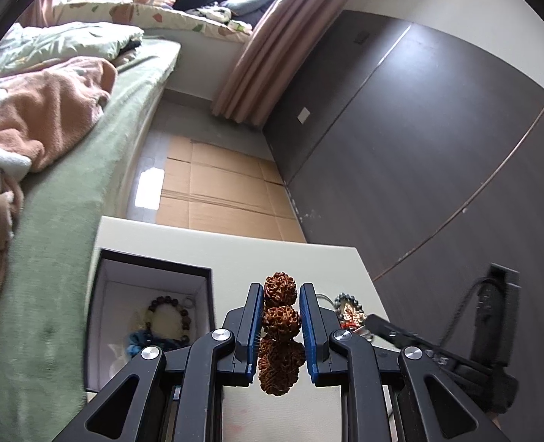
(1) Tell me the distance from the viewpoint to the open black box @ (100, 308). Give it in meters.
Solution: 0.158 meters.
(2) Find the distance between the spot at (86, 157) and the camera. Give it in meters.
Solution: 0.266 meters.
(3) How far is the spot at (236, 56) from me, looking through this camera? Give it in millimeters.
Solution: 1260 millimeters.
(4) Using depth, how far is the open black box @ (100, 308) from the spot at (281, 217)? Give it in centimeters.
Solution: 102.2 centimeters.
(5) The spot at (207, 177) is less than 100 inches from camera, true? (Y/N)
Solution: Y.
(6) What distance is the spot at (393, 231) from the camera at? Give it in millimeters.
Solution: 731 millimeters.
